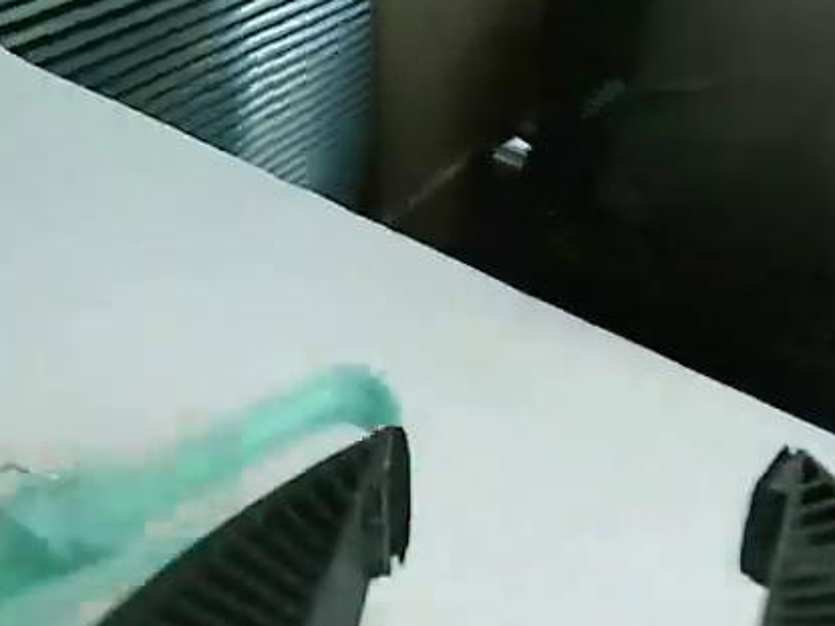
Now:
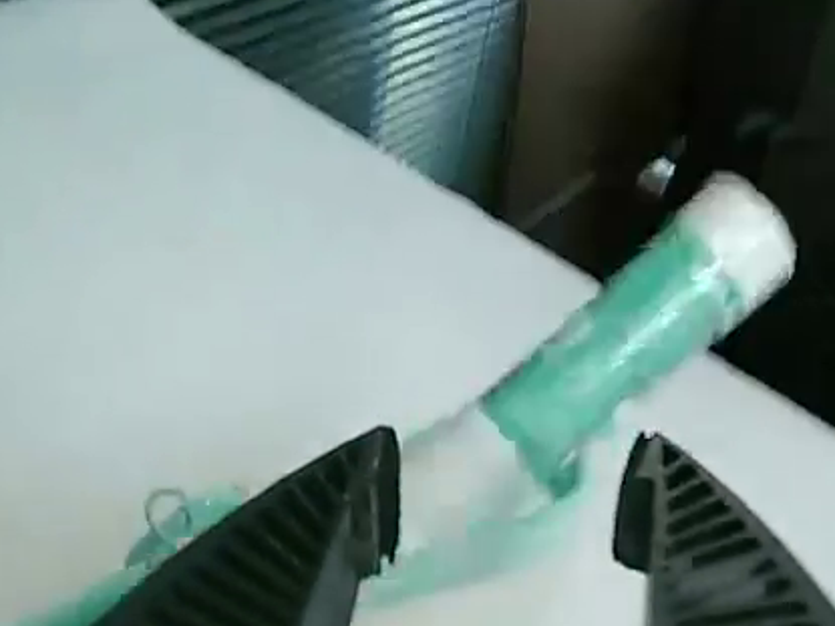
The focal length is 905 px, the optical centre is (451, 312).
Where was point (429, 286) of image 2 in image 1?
[292, 283]
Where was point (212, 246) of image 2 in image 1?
[66, 268]
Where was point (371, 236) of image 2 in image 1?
[230, 241]
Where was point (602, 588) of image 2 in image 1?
[481, 548]
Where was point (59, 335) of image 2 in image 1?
out of view
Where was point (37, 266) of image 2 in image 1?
out of view
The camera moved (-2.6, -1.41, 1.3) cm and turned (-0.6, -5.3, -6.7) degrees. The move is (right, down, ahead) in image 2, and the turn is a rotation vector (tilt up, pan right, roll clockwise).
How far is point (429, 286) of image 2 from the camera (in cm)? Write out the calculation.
Match in image 1: (292, 283)
Lens distortion: small
Without the rotation = (292, 283) rotated by (0.6, 5.3, 6.7) degrees = (382, 261)
Disparity in x = 382 − 429 = -47 px
Pixels from centre = 382 − 451 = -69 px
Depth = (focal length × move right − pixels from centre × move ahead) / disparity = (905 × (-2.6) − (-69) × 1.3) / (-47) = (-2353 − (-89.7)) / (-47) = -2263.3 / (-47) = 48.2 cm
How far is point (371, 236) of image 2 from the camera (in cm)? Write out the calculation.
Match in image 1: (230, 241)
Lens distortion: small
Without the rotation = (230, 241) rotated by (0.6, 5.3, 6.7) degrees = (327, 213)
Disparity in x = 327 − 371 = -44 px
Pixels from centre = 327 − 451 = -124 px
Depth = (focal length × move right − pixels from centre × move ahead) / disparity = (905 × (-2.6) − (-124) × 1.3) / (-44) = (-2353 − (-161.2)) / (-44) = -2191.8 / (-44) = 49.8 cm
